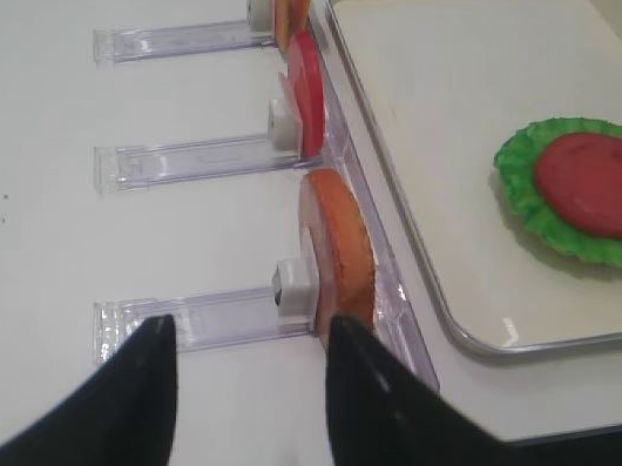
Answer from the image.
Fingertips: closer than 100 millimetres to the tomato slice near (579, 169)?
Options: No | Yes
No
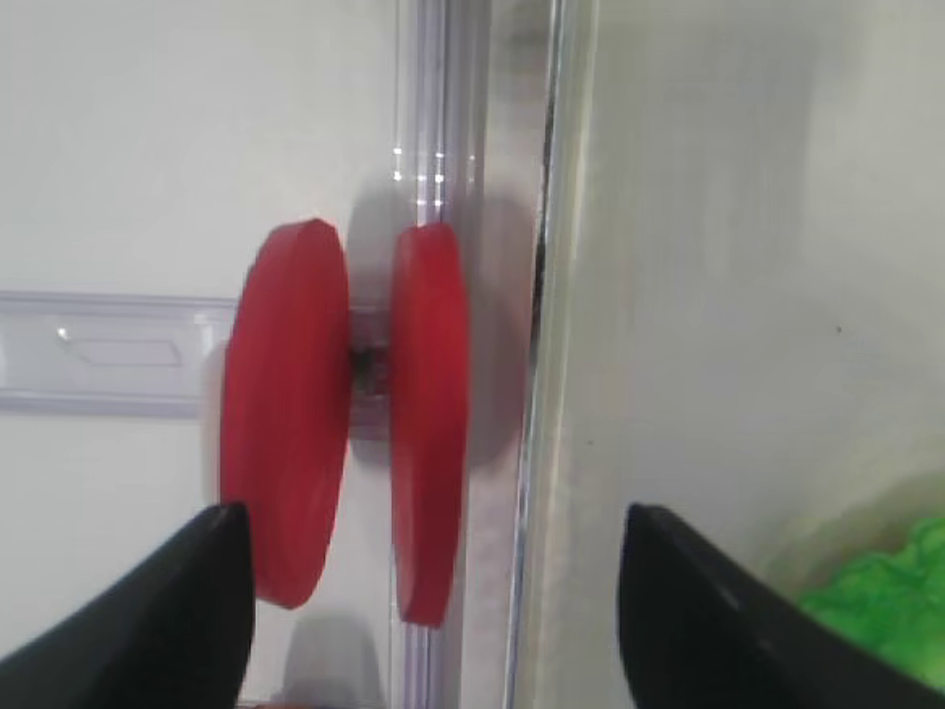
Fingertips: closer than 70 millimetres to the tomato slice near (288, 373)?
Options: Yes | No
Yes
